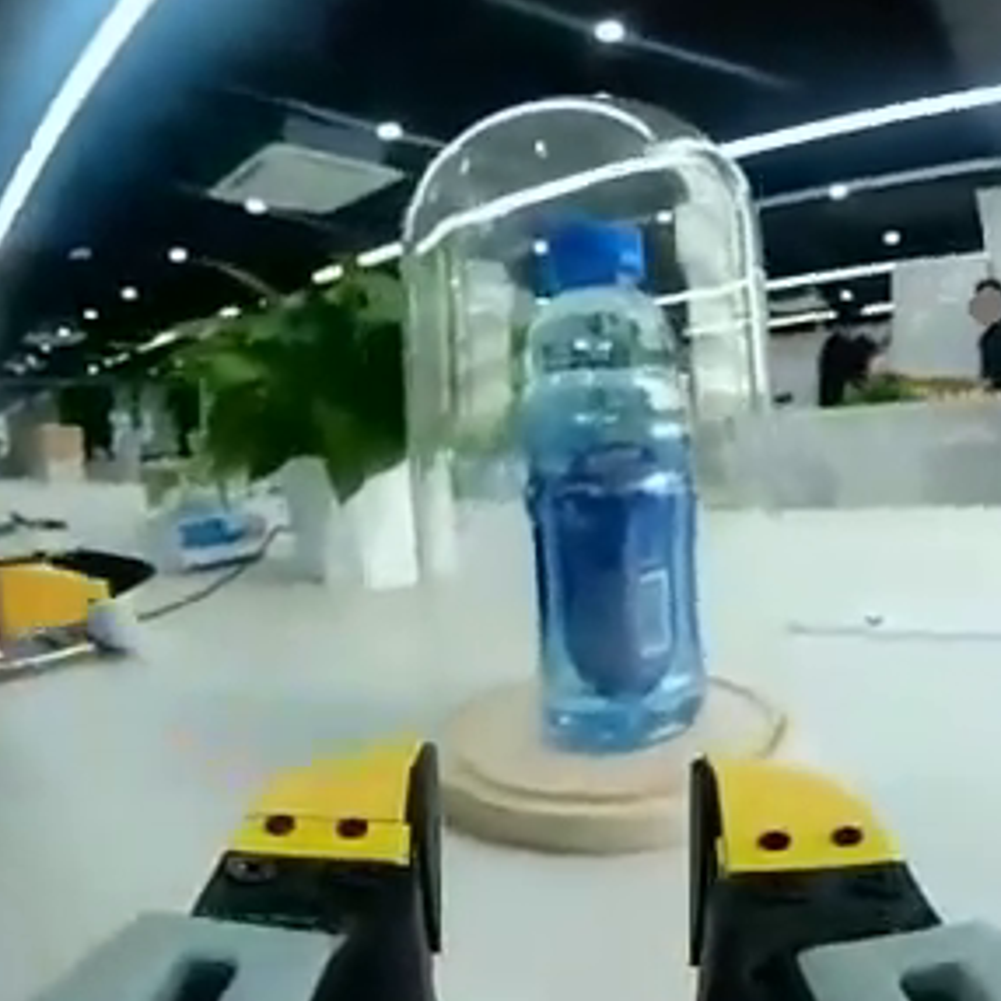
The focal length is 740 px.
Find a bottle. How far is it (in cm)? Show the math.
Pixel: (600, 393)
Edges: (525, 492), (692, 479)
Span in the image = sqrt((692 - 525)^2 + (492 - 479)^2) = 168 px
True span ≈ 6.5 cm
Distance from the camera = focal length * true span / span in the image = 740 * 6.5 / 168 = 28.6 cm
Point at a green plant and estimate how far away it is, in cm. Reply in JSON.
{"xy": [299, 376], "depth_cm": 60.2}
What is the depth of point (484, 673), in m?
0.421
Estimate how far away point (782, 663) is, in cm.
40.4
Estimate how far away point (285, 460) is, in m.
0.641
